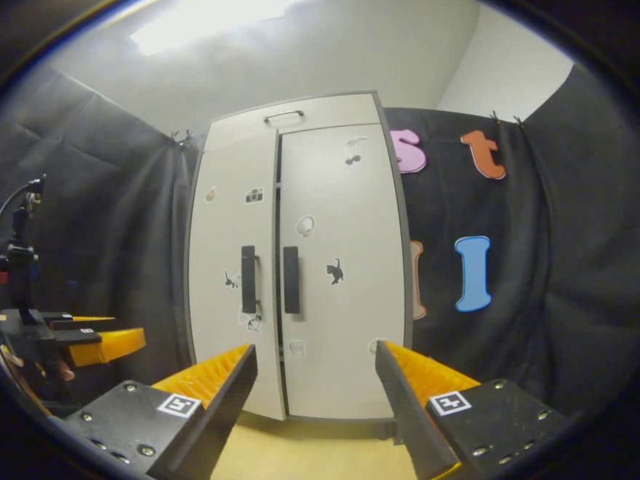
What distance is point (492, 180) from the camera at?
About 739 mm from the camera.
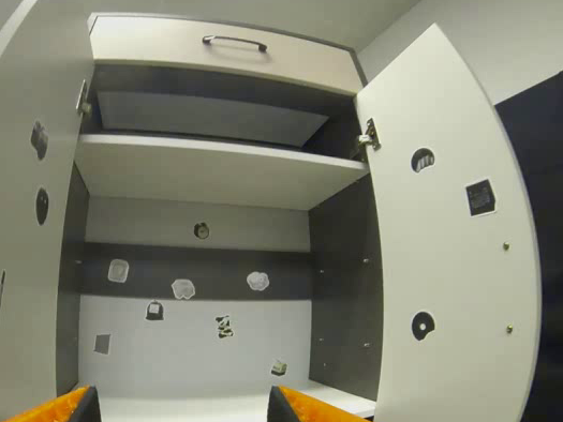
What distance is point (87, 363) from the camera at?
About 503 mm from the camera.
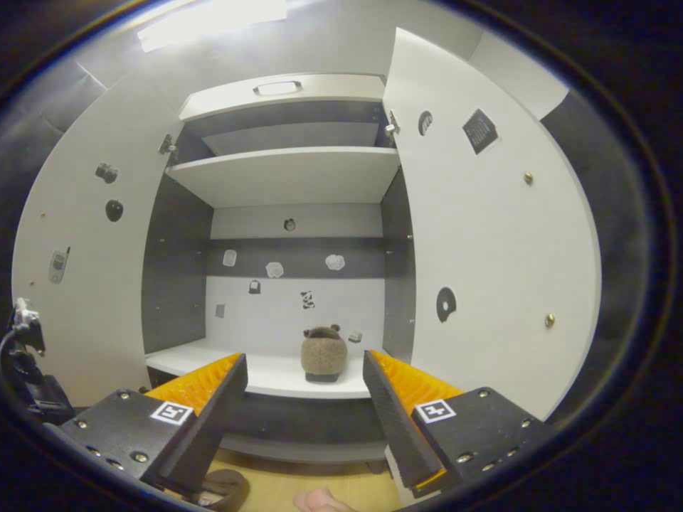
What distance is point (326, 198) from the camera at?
About 588 mm from the camera.
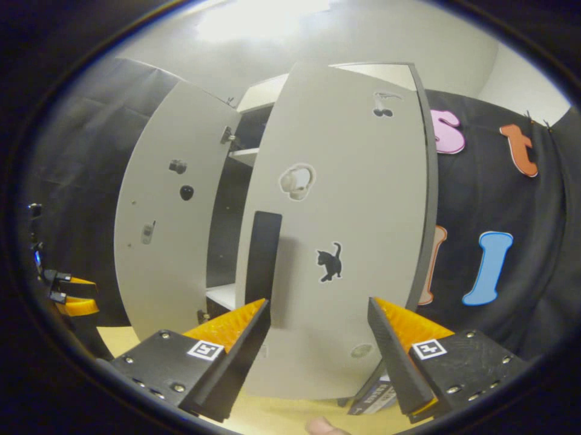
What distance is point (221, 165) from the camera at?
About 501 mm from the camera.
